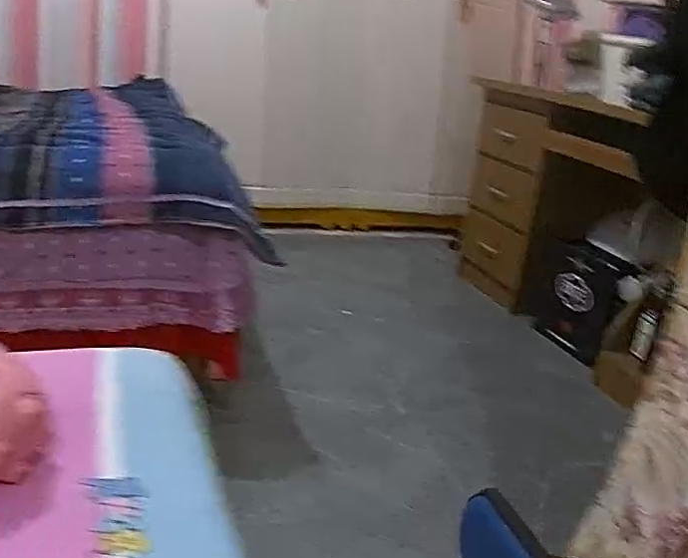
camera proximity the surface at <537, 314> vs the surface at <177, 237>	the surface at <177, 237>
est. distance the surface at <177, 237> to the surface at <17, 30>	2.2 m
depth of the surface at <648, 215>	1.6 m
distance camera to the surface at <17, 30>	2.5 m
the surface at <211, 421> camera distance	1.2 m
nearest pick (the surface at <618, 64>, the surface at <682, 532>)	the surface at <682, 532>
